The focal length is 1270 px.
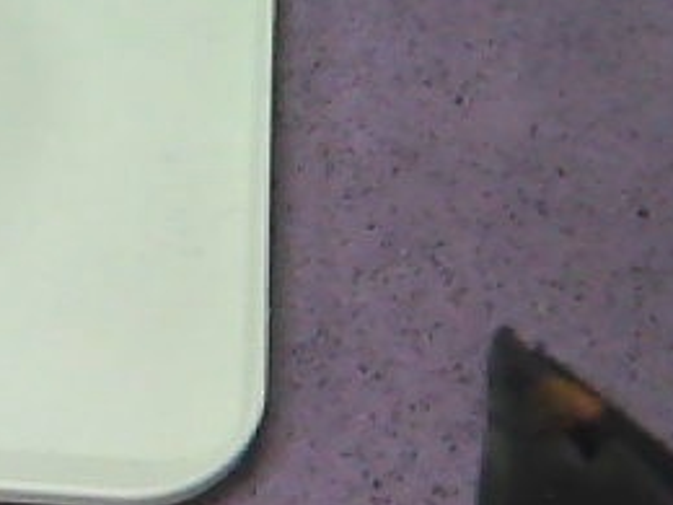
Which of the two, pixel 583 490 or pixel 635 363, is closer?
pixel 583 490

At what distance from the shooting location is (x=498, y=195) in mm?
406

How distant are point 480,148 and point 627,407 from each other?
0.330 ft

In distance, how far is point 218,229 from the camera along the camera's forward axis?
1.257ft

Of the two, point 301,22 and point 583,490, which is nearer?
point 583,490

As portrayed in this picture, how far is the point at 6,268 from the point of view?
365mm

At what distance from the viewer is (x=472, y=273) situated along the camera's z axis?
383 millimetres

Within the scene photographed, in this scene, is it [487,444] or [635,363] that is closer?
[487,444]

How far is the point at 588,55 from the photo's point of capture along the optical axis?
0.46 m

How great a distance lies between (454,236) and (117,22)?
146mm

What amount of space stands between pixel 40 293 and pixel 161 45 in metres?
0.12

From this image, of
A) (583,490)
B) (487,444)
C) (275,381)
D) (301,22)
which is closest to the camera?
(583,490)

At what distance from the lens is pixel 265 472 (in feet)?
1.08

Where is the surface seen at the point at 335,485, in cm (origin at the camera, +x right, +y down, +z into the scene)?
(-0.1, 5.8, 33.1)

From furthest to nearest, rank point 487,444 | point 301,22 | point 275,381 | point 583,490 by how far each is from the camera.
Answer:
1. point 301,22
2. point 275,381
3. point 487,444
4. point 583,490

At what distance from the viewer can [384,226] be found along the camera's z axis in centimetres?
39.3

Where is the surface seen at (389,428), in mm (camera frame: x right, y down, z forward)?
(13, 45, 344)

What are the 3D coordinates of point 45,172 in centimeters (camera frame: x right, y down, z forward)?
(-9.1, -2.4, 39.2)

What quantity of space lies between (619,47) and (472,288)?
131mm

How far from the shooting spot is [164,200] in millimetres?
389

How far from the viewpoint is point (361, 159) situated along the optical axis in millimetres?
412

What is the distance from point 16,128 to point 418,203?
130 mm

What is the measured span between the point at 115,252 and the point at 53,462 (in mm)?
73
